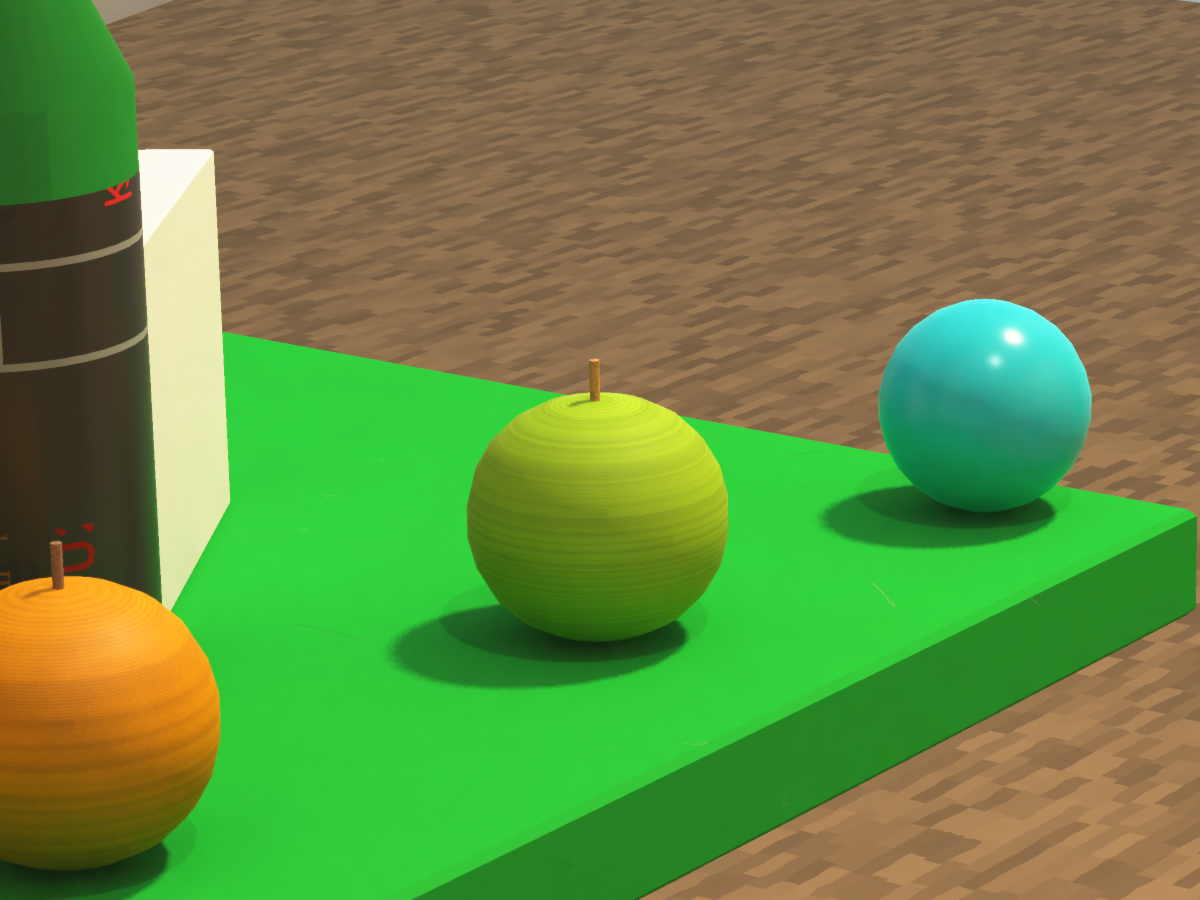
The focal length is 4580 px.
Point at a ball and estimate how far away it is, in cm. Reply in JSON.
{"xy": [984, 405], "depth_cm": 119.6}
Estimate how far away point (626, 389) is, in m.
4.231
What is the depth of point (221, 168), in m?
5.160
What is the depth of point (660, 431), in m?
1.113
